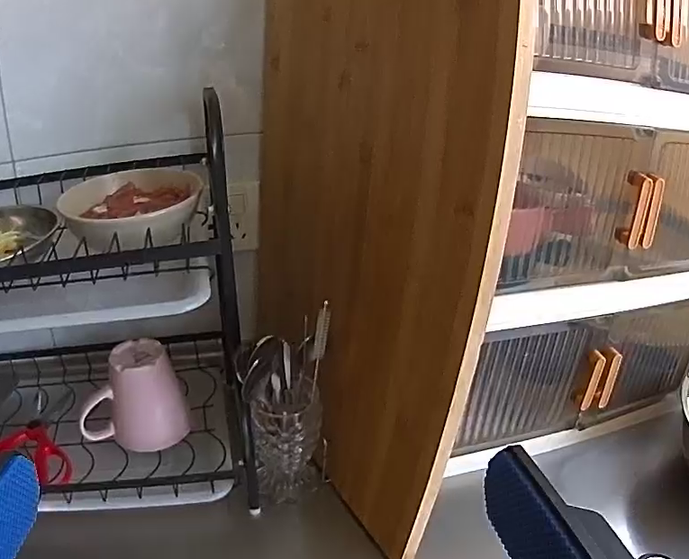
> I'm wondering how far the wooden board located at column 394, row 251 is from the spot at pixel column 350, row 271.
A) 0.068 metres
B) 0.028 metres
C) 0.106 metres
D) 0.043 metres
A
> Which one is more in the foreground, the wooden board located at column 394, row 251 or the spot at pixel column 77, row 53?
A) the spot at pixel column 77, row 53
B) the wooden board located at column 394, row 251
B
> Of the spot at pixel column 577, row 427 and the spot at pixel column 350, row 271, which lies nearer to the camera?
A) the spot at pixel column 350, row 271
B) the spot at pixel column 577, row 427
A
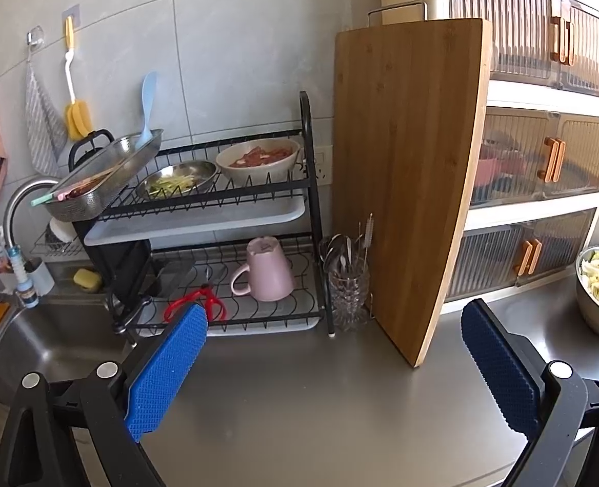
> I'm wondering how far the tall bamboo cutting board located at column 409, row 188 is from the spot at pixel column 484, row 345.
A) 0.334 metres
B) 0.168 metres
A
> Of the tall bamboo cutting board located at column 409, row 188 and the spot at pixel column 355, row 226, which lies nearer to the camera?
A) the tall bamboo cutting board located at column 409, row 188
B) the spot at pixel column 355, row 226
A
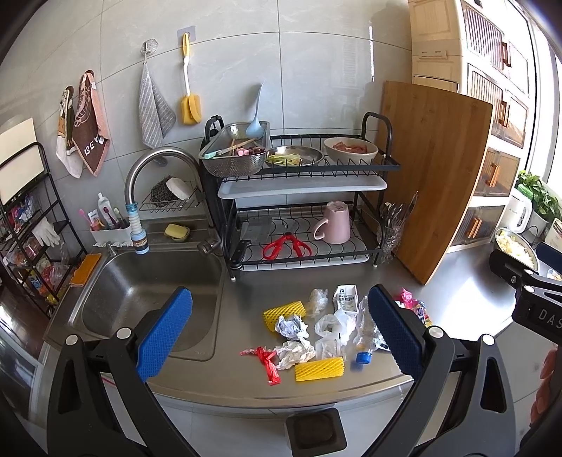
> I'm wondering how far the spot at pixel column 364, row 158 is from the black dish rack located at column 302, row 211.
A) 0.339 metres
B) 0.168 metres
A
> Of the sink located at column 148, row 292 and the red wrapper strip located at column 265, row 359, which lies nearer to the camera?
A) the red wrapper strip
B) the sink
A
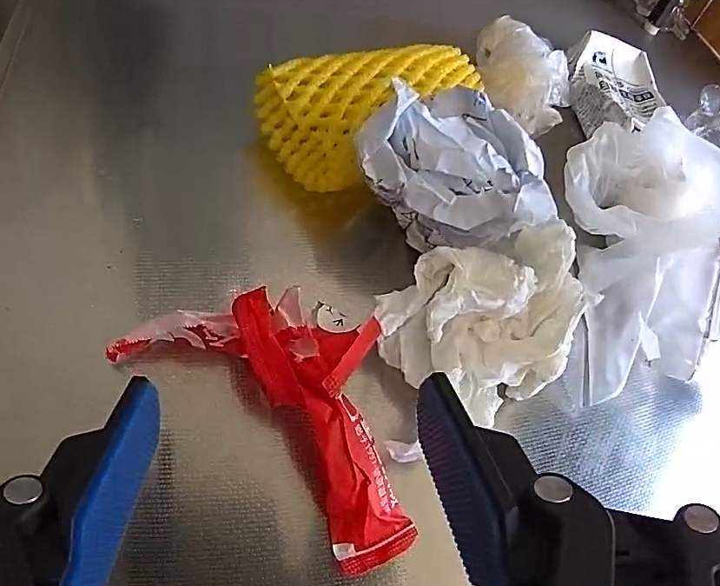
> I'm wondering how far the spot at pixel column 531, row 272 is from the spot at pixel column 558, row 235.
A) 0.014 metres
B) 0.027 metres
A
> Of the red wrapper located at column 327, row 413 and the spot at pixel column 368, row 378, which lies nearer to the camera?
A) the spot at pixel column 368, row 378
B) the red wrapper located at column 327, row 413
B
